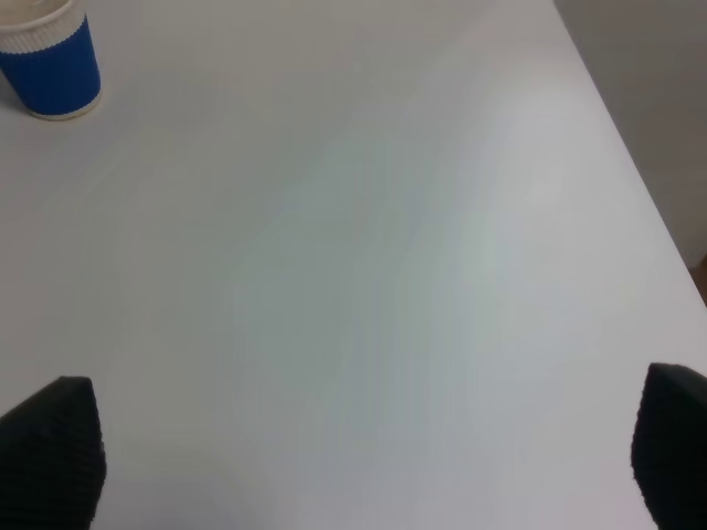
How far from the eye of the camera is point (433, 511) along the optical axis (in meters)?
0.331

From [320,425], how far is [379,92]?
29.0 centimetres

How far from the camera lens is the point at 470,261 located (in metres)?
0.429

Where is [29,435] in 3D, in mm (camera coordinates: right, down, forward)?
(-45, 23, 95)

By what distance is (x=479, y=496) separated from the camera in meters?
0.336

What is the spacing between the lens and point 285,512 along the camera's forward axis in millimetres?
329

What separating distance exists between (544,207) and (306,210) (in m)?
0.163

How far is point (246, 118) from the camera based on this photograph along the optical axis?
0.513m

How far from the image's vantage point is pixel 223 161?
1.585 ft

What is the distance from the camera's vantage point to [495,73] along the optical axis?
55.3cm

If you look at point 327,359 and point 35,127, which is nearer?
point 327,359

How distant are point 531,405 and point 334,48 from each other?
0.353 meters

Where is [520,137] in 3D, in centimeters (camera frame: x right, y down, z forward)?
(12.8, -9.9, 50.4)

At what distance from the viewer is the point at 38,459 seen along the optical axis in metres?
0.097

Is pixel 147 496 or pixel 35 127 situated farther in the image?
pixel 35 127

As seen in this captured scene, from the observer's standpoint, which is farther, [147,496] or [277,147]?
[277,147]

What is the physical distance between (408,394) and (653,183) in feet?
2.650

